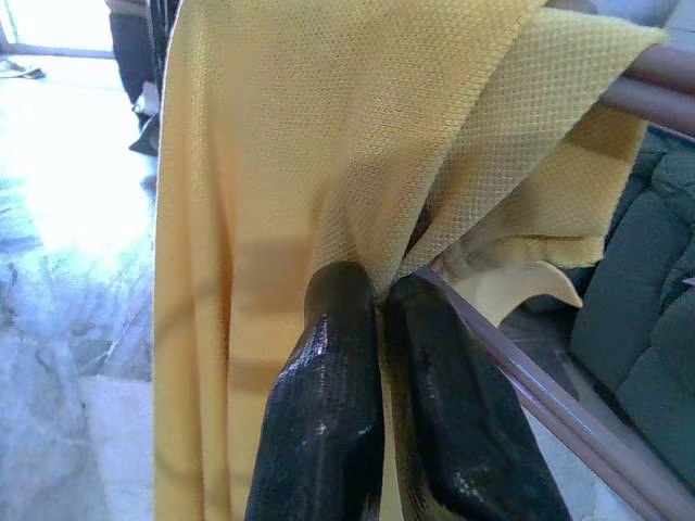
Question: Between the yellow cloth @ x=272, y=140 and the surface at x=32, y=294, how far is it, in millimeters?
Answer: Roughly 1187 mm.

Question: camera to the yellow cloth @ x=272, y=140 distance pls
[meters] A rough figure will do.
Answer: Depth: 0.11 m.

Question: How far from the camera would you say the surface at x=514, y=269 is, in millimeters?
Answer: It's about 128 mm away.

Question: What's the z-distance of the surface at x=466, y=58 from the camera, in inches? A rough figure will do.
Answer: I'd estimate 3 in.

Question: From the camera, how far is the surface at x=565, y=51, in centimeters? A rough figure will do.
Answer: Around 7 cm.

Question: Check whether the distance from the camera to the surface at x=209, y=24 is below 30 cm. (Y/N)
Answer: Y.

